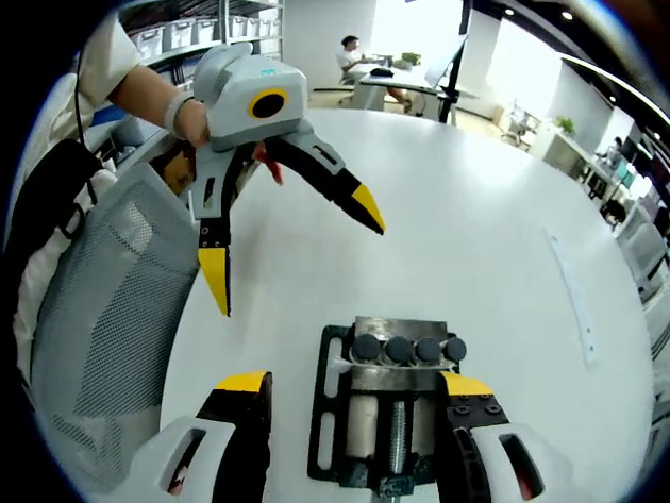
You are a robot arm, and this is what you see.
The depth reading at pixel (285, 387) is 18.0cm.
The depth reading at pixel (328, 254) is 27.2cm.
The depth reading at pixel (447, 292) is 23.8cm.
